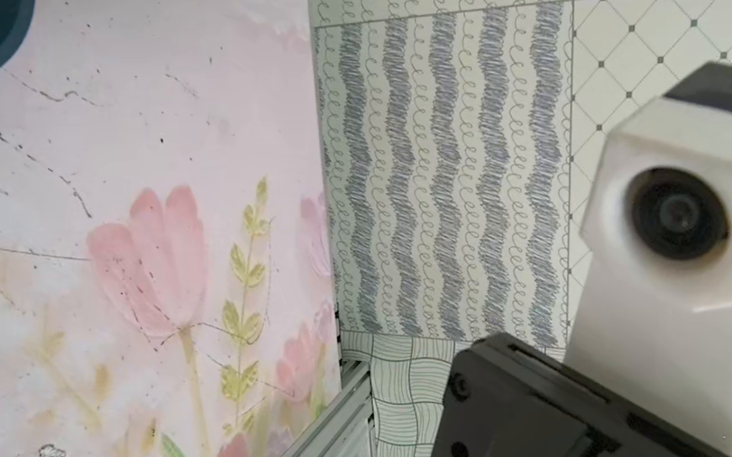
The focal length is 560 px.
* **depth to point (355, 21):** 26.6 inches.
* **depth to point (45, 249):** 13.3 inches.
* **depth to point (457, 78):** 25.1 inches.
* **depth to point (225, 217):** 19.0 inches.
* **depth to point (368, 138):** 27.4 inches.
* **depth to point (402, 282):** 28.1 inches.
